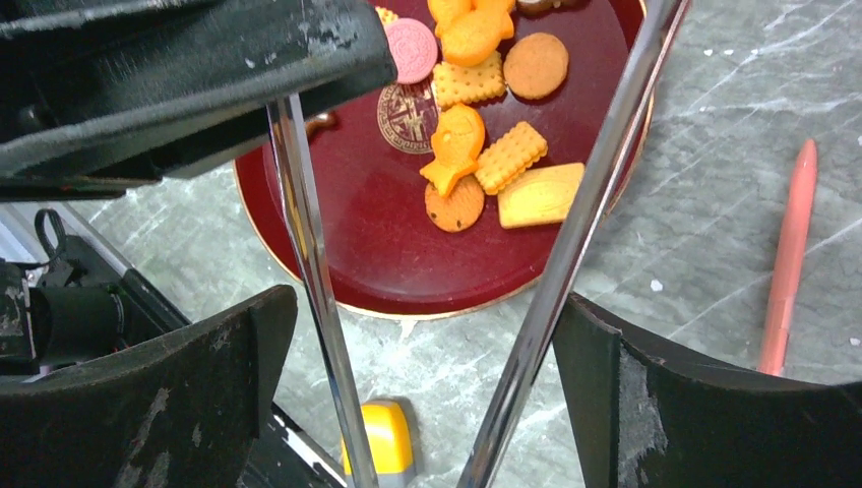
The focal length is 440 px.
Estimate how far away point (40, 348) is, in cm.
31.9
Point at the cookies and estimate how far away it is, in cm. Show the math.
Position in the image: (468, 143)
Edge pixels: (439, 196), (469, 107)
Size in pixels = √((469 − 439)² + (196 − 107)²) = 94 px
True size ≈ 6.2 cm
Depth = focal length × true size / size in pixels = 440 × 6.2 / 94 = 29.0 cm
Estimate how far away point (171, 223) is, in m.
0.390
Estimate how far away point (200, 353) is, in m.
0.091
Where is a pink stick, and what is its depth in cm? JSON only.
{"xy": [788, 255], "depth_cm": 23.5}
